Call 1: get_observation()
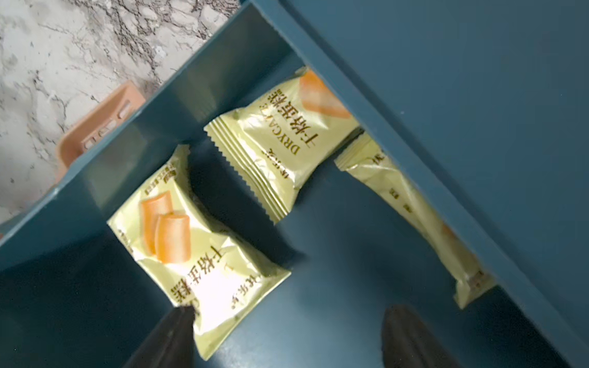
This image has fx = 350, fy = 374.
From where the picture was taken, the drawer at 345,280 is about 16.7 cm away.
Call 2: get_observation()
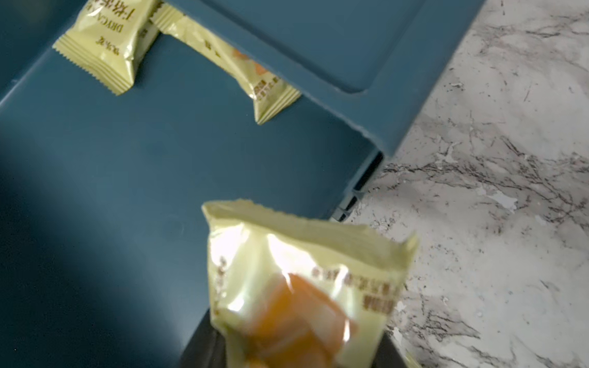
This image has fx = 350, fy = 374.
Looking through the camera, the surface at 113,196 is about 16.9 cm away.
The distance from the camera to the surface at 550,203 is 30.2 cm.
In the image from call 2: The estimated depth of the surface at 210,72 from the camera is 16.8 cm.
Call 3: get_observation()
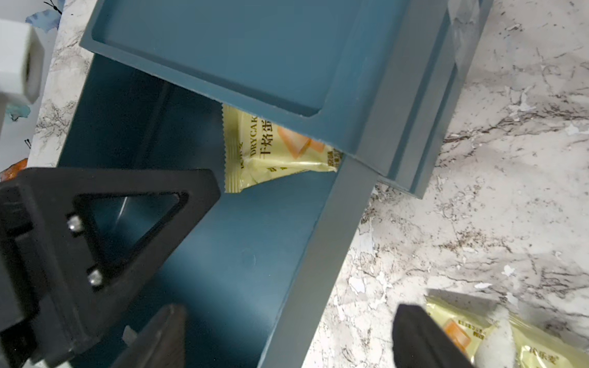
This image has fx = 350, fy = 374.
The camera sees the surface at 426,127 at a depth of 22.1 cm.
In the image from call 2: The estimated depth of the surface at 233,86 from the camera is 16.6 cm.
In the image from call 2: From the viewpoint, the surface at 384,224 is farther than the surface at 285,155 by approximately 14.8 cm.
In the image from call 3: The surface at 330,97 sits 12.1 cm from the camera.
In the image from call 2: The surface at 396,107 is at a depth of 9.2 cm.
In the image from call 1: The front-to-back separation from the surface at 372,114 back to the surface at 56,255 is 5.6 cm.
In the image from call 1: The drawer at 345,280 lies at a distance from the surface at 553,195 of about 9.2 cm.
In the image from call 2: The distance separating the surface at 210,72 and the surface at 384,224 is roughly 20.0 cm.
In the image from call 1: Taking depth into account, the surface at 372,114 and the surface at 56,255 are 14.7 cm apart.
